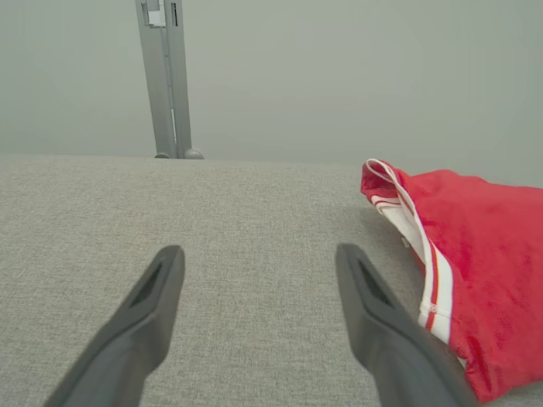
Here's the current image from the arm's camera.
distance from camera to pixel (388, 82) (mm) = 656
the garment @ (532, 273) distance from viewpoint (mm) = 236
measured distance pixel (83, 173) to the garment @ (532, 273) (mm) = 384
